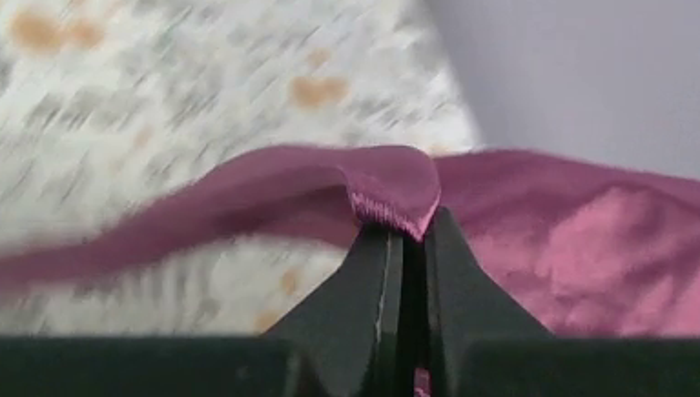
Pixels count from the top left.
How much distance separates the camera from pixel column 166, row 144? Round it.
71 cm
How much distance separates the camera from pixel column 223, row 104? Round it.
77 cm
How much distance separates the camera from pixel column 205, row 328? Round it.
64 cm
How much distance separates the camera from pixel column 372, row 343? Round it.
8 cm
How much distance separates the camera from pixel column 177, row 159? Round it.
71 cm
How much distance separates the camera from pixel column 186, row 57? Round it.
77 cm
